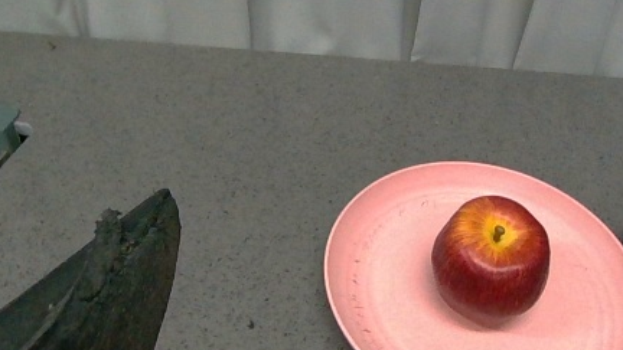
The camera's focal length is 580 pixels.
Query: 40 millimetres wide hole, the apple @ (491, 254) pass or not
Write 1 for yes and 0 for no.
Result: 0
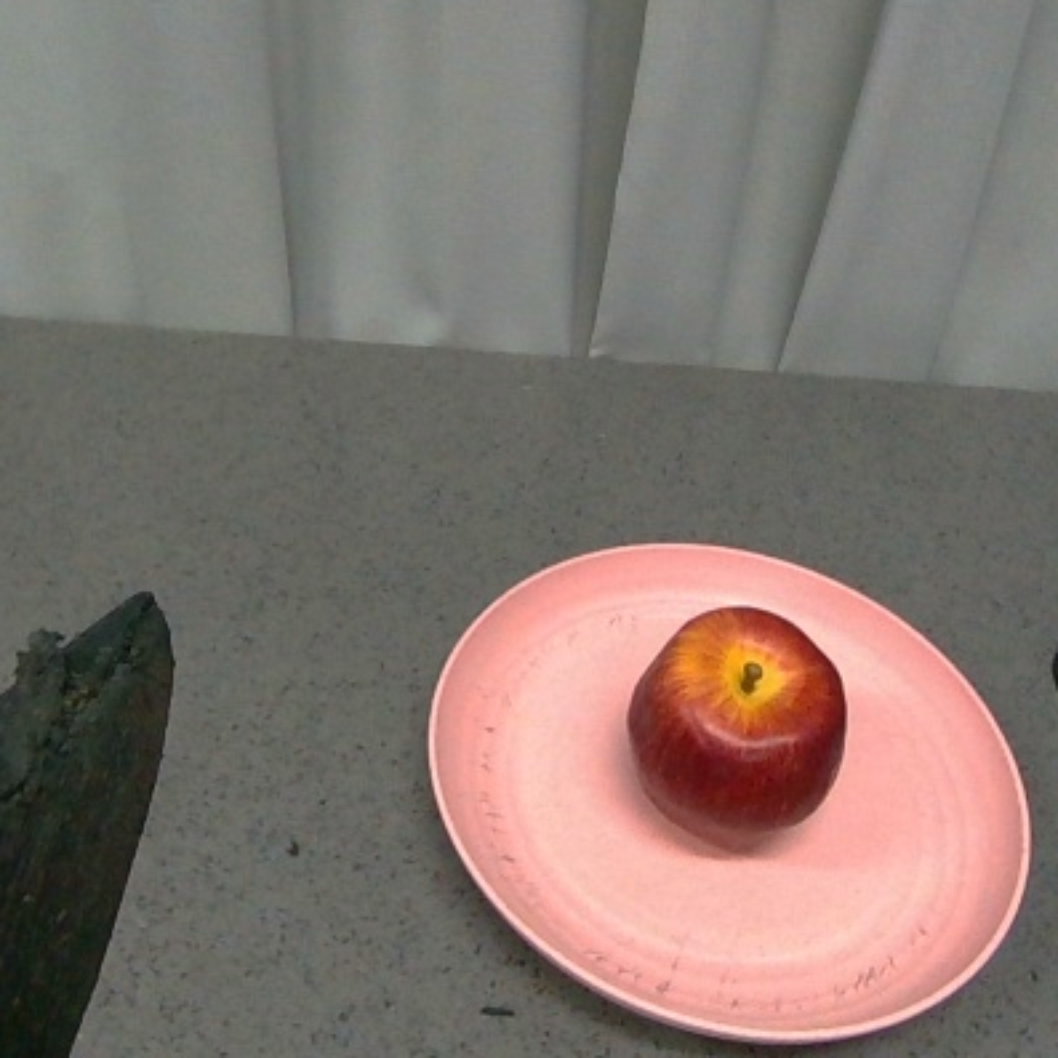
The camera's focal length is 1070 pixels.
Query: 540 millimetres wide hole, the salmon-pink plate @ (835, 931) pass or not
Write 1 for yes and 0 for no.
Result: 1
